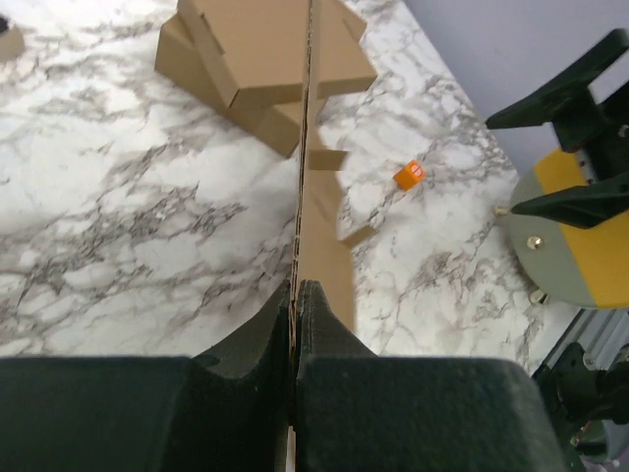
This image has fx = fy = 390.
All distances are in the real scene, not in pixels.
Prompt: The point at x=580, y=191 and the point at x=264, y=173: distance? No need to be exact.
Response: 32 centimetres.

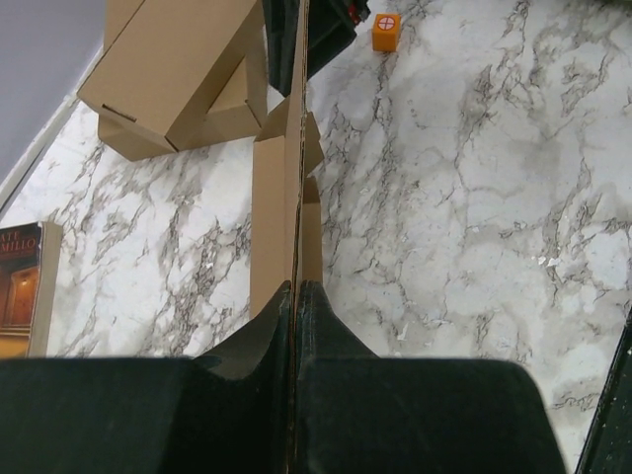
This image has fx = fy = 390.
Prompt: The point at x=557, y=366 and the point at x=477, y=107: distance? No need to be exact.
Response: 28 centimetres.

